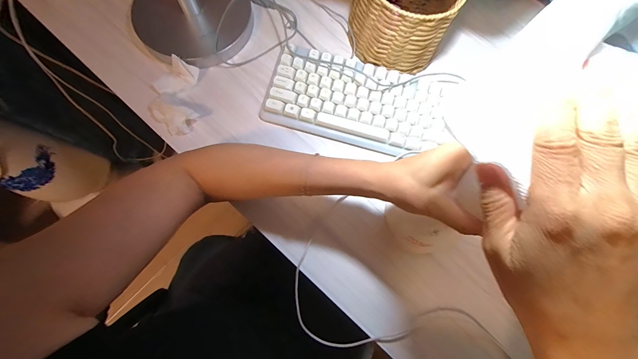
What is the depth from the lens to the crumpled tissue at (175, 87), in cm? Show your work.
Edge pixels: (174, 55), (174, 135)
True size across the view ~ 11.4 cm
Apparent size = 135 - 55 = 80 px
Focal length ~ 270 px
Depth = focal length * true size / apparent size = 270 * 11.4 / 80 = 38.5 cm
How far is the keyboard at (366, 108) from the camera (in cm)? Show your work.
Edge pixels: (268, 87), (450, 136)
True size across the view ~ 27.9 cm
Apparent size = sqrt((450 - 268)**2 + (136 - 87)**2) = 188 px
Depth = focal length * true size / apparent size = 270 * 27.9 / 188 = 40.1 cm
